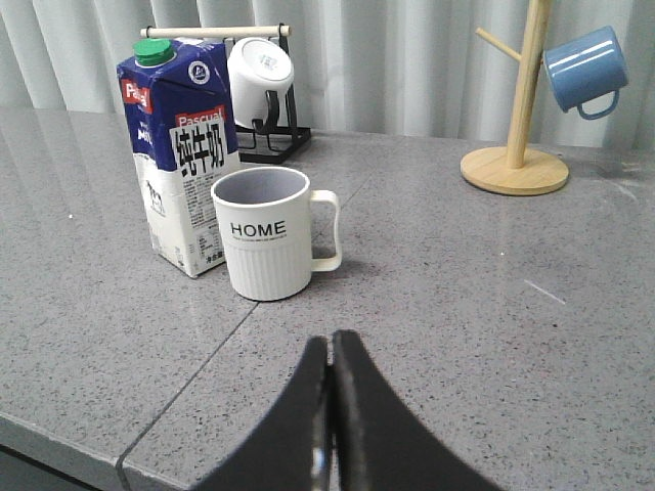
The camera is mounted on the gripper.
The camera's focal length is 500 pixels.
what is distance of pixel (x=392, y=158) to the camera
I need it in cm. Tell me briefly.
Measured from the camera, pixel (x=392, y=158) is 72.0 centimetres away.

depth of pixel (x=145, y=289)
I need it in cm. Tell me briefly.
From the viewpoint of this photo, pixel (x=145, y=289) is 46.9 centimetres away.

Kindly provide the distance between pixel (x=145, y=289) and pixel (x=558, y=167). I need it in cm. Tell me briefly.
From pixel (x=145, y=289) to pixel (x=558, y=167) it is 50.1 centimetres.

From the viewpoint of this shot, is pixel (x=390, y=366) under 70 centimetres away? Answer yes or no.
Yes

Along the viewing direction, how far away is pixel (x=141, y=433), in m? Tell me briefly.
Pixel (x=141, y=433) appears at a camera distance of 0.327 metres.

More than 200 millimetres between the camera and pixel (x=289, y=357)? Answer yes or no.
Yes

